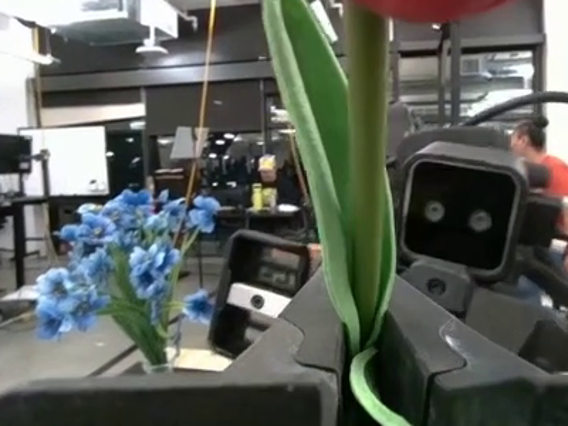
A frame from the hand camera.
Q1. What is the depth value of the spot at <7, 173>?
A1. 3.782 m, roughly.

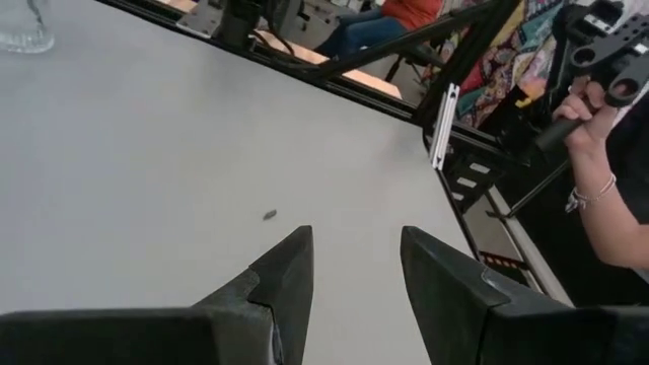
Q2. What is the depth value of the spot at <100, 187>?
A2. 0.270 m, roughly.

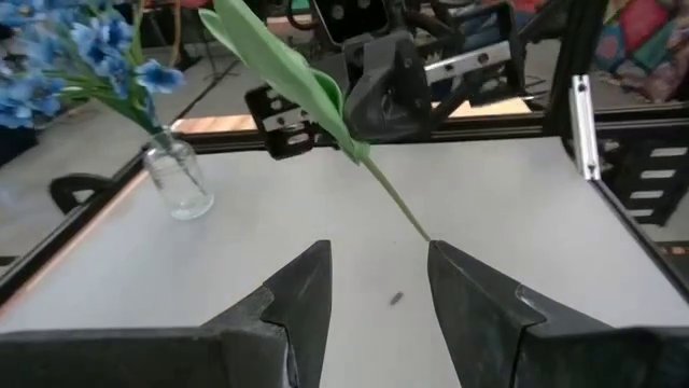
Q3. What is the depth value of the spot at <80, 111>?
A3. 3.522 m, roughly.

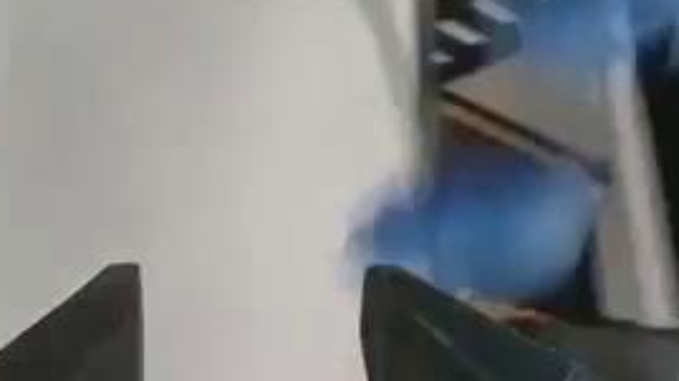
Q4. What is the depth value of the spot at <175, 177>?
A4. 0.377 m, roughly.

